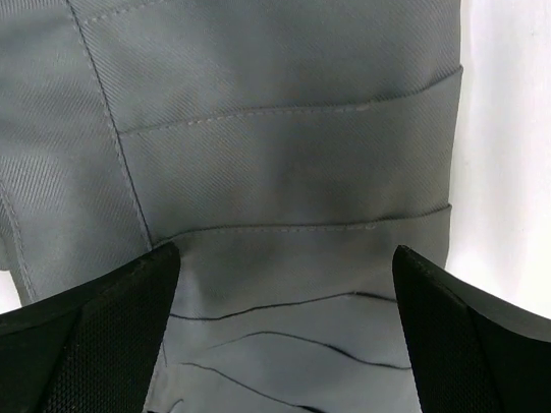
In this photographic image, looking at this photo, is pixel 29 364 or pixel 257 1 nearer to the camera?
pixel 29 364

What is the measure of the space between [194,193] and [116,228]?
2.9 cm

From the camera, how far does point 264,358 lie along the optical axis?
210mm

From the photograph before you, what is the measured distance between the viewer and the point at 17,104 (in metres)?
0.13

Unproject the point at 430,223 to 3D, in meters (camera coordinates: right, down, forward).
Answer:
(0.060, 0.006, 0.151)

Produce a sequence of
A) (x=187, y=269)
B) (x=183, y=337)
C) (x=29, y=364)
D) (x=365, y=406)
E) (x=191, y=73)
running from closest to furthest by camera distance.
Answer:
(x=29, y=364) < (x=191, y=73) < (x=187, y=269) < (x=183, y=337) < (x=365, y=406)

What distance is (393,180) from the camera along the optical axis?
0.456 ft

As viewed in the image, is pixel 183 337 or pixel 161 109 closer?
pixel 161 109

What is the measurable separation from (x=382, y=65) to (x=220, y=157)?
0.197ft

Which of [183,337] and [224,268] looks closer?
[224,268]

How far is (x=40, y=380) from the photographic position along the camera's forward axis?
0.07 metres

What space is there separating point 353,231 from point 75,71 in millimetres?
107

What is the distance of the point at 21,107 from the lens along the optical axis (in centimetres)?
12.7

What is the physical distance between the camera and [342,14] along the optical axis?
11.0 cm

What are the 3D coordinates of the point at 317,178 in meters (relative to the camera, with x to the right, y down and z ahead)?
(0.015, -0.010, 0.141)

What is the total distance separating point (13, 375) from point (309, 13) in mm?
106

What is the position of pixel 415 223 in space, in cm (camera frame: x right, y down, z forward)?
(5.3, 0.6, 14.9)

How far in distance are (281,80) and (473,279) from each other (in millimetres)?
144

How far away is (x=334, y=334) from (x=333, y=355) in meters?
0.02

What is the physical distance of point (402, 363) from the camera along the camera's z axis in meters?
0.19

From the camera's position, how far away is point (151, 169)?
137mm

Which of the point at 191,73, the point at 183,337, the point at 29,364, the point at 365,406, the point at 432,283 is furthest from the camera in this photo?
the point at 365,406

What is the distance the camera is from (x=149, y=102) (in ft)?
0.43
